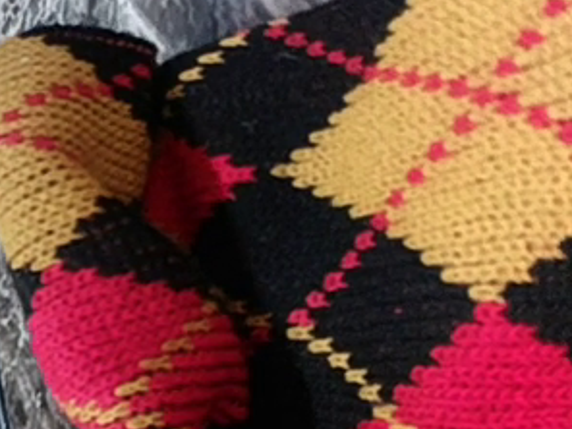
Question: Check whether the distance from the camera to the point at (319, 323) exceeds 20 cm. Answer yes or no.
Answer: No.

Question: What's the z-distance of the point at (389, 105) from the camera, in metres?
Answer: The depth is 0.07 m.

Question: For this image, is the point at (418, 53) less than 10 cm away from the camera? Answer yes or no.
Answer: Yes.

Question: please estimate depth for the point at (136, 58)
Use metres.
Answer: That's 0.09 m.

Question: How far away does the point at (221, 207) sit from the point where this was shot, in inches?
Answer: Looks like 3 in.

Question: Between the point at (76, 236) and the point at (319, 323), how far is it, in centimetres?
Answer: 3 cm

